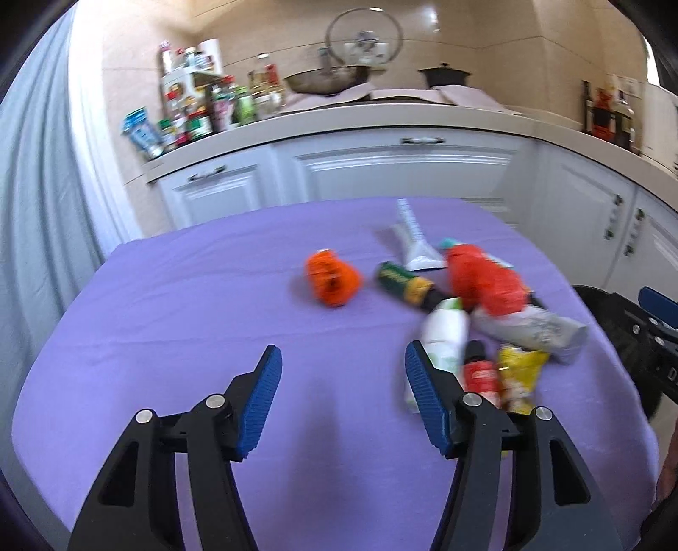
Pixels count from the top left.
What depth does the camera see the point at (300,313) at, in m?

I'd estimate 0.228 metres.

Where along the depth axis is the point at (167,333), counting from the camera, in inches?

Looks like 8.7 inches.

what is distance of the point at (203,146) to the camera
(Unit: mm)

It's about 549 millimetres away.

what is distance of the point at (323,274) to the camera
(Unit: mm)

The point at (323,274) sits about 218 millimetres away.

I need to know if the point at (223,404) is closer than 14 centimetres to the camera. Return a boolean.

true

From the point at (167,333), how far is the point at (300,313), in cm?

I'd say 14.6 centimetres.

